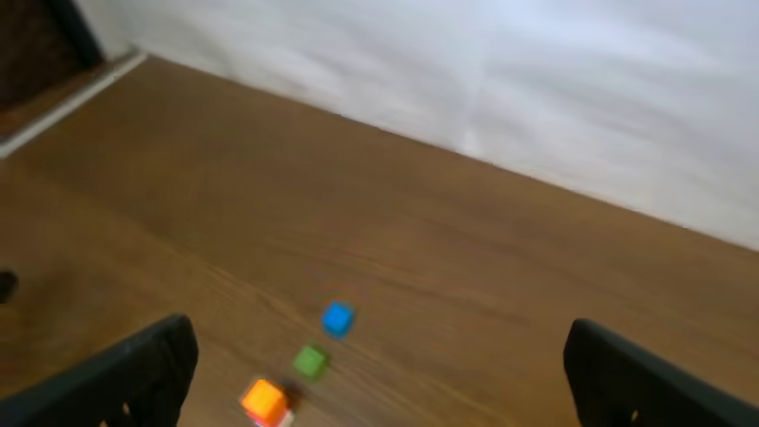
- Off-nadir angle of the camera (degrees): 40 deg
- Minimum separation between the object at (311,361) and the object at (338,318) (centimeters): 2.0 cm
